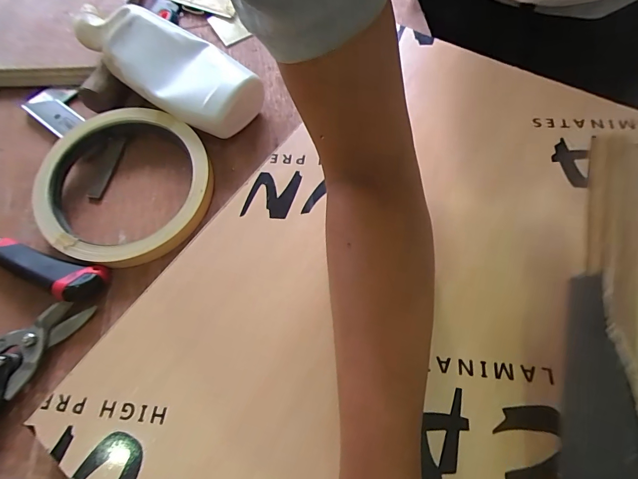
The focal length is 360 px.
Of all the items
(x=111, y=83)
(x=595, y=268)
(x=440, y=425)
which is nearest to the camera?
(x=595, y=268)

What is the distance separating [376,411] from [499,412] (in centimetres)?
11.6

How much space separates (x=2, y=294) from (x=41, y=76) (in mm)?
287

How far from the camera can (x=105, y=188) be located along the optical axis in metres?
0.412

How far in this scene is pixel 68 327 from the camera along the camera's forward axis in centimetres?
34.6

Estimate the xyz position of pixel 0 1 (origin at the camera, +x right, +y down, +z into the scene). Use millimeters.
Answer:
(-464, -347, 526)

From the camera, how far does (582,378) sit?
21.0 centimetres

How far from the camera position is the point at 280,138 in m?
0.432

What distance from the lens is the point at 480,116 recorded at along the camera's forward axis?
0.405 m

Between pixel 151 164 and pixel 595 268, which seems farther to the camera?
pixel 151 164

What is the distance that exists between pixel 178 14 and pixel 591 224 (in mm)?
578

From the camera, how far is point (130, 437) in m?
0.283

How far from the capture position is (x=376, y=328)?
23.9 centimetres

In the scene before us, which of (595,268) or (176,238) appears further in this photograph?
(176,238)

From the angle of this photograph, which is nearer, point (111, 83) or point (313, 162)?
point (313, 162)

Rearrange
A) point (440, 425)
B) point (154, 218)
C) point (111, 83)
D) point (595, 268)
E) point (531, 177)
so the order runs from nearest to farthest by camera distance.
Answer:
point (595, 268), point (440, 425), point (531, 177), point (154, 218), point (111, 83)

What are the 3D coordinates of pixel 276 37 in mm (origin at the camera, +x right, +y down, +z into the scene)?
(-26, -124, 222)

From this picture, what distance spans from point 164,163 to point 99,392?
248 millimetres

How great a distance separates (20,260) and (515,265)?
462 mm

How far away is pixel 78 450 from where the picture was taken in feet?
0.915

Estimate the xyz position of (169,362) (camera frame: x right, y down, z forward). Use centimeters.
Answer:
(-12.7, 10.4, 30.7)

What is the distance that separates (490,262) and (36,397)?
0.430m

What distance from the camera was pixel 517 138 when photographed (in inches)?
15.19
